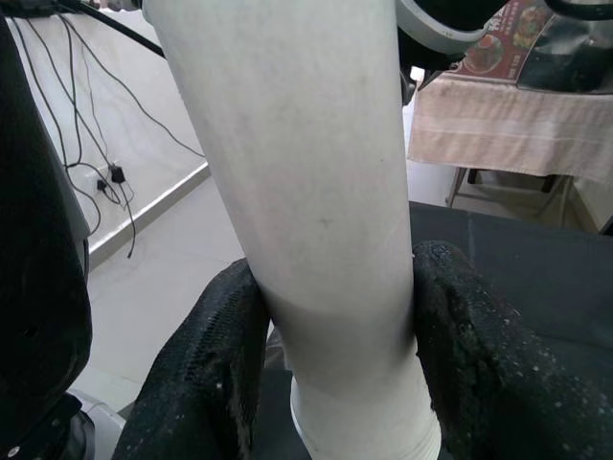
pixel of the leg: (316, 220)
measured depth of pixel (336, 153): 6.1 cm
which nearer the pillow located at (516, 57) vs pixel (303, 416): not visible
